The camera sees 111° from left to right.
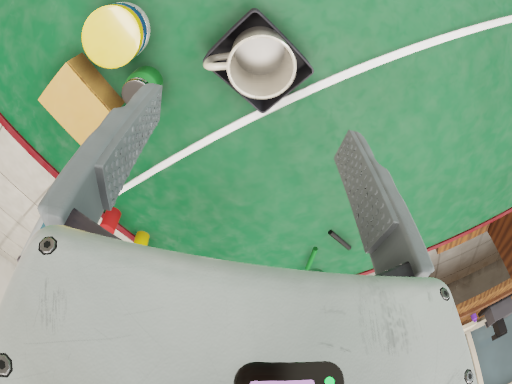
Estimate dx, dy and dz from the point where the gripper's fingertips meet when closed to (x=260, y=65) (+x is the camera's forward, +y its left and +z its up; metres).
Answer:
(0.249, -0.008, 0.163)

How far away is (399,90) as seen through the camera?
421mm

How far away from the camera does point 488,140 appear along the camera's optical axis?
19.14 inches

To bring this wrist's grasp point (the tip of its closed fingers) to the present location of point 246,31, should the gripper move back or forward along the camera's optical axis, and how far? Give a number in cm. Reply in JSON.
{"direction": "forward", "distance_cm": 18.9}

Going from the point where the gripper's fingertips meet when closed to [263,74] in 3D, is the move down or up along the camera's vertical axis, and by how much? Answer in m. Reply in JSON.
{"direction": "up", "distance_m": 0.152}

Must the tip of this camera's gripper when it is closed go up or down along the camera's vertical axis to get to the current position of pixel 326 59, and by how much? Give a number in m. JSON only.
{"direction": "up", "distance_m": 0.180}

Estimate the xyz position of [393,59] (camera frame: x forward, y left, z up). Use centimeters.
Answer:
(37.6, -23.7, 22.9)

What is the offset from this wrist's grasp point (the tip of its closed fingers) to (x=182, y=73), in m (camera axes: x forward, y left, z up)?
(0.262, 0.123, 0.161)

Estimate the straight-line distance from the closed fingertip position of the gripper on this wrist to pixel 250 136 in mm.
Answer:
363

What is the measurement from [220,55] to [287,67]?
0.101m

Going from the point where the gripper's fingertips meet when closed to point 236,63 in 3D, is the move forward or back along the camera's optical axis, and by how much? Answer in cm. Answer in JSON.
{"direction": "forward", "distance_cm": 23.6}

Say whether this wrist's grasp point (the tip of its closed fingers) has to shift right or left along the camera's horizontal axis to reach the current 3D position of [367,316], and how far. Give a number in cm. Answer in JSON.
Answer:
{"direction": "right", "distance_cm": 2.3}

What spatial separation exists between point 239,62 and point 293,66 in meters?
0.113

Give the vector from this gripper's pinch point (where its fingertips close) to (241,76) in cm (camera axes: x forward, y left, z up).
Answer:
(22.7, 2.1, 13.3)

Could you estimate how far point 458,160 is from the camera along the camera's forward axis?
53.5cm

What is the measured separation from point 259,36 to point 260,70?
0.371 feet

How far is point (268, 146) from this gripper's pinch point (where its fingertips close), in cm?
37.8

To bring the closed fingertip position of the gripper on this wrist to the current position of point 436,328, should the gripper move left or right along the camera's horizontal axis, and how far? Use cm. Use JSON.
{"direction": "right", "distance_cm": 4.4}

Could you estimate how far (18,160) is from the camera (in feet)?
4.591

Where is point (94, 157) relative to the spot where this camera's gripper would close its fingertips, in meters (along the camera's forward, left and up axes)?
(-0.067, 0.052, -0.027)
